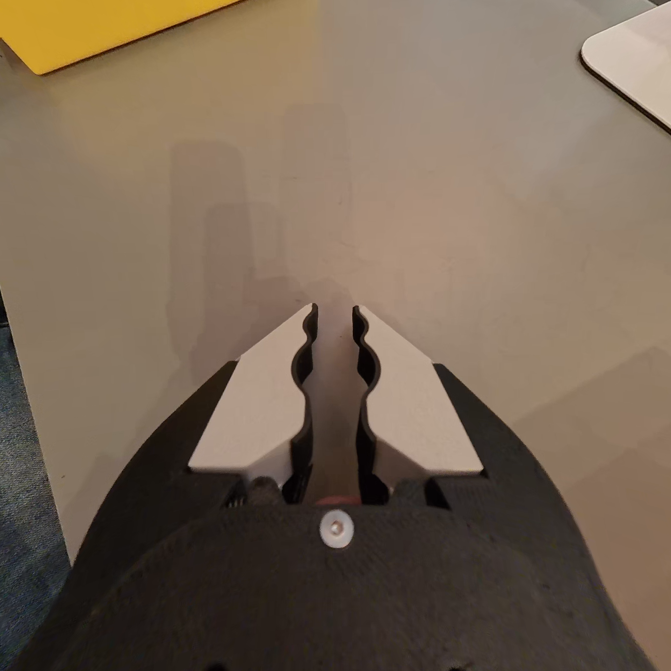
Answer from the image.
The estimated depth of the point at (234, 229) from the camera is 18 cm.
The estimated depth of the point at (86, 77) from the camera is 22 cm.
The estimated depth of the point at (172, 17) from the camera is 24 cm.
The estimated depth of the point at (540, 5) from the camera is 26 cm.
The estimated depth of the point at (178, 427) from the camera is 7 cm.
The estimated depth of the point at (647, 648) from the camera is 12 cm.
